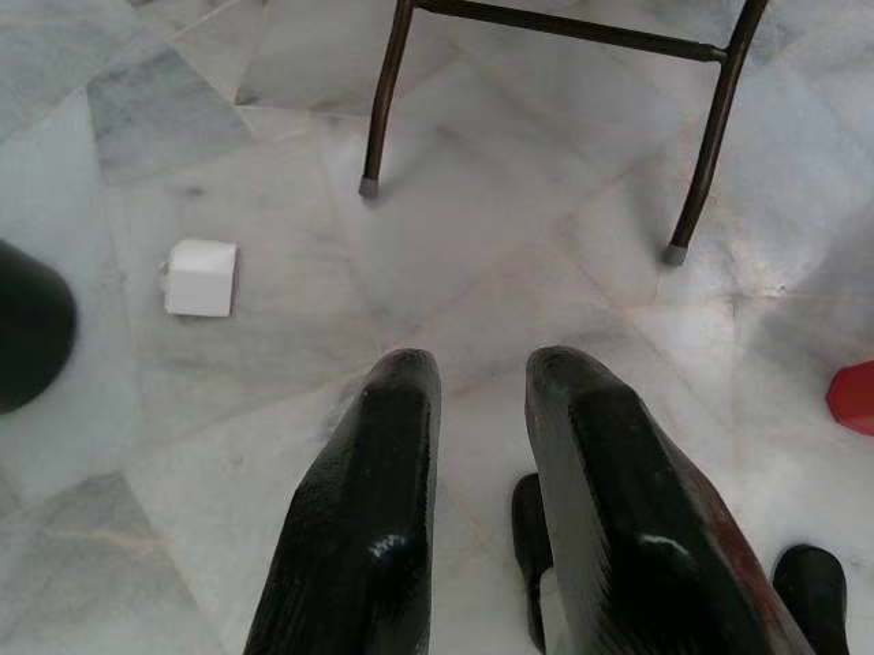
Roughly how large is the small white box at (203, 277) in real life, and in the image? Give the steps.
True size ~ 9.6 cm
Opposite edges: (164, 275), (233, 280)
Size in pixels = sqrt((233 - 164)**2 + (280 - 275)**2) = 69 px
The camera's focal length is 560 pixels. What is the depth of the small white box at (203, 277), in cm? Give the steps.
Depth = focal length * true size / size in pixels = 560 * 9.6 / 69 = 77.9 cm
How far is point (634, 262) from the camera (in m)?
0.72
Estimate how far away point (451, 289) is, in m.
0.73
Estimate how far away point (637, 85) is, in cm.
78.9
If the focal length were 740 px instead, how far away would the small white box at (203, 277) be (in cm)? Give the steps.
Depth = focal length * true size / size in pixels = 740 * 9.6 / 69 = 103.0 cm
